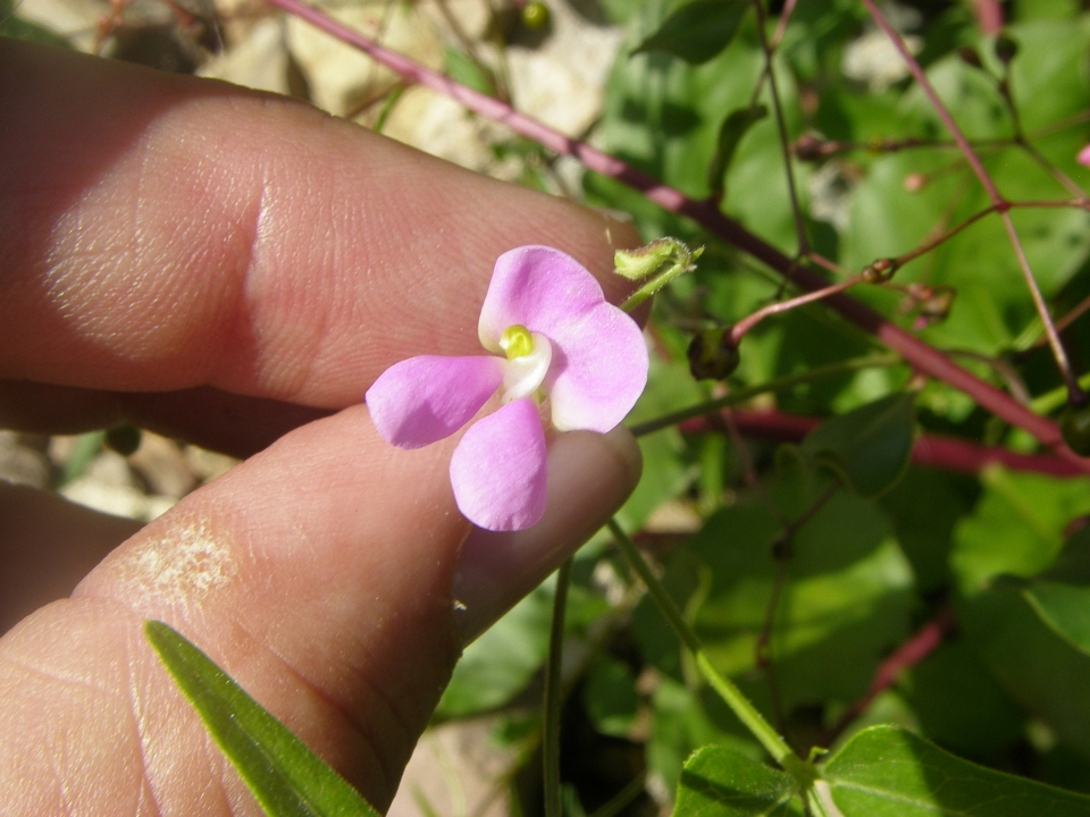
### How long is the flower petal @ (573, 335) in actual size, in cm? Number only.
1.3

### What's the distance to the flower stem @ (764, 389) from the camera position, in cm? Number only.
10.0

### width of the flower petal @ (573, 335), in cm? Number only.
0.8

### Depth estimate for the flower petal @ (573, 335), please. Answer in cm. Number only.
8.0

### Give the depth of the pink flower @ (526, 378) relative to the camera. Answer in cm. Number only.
8.3

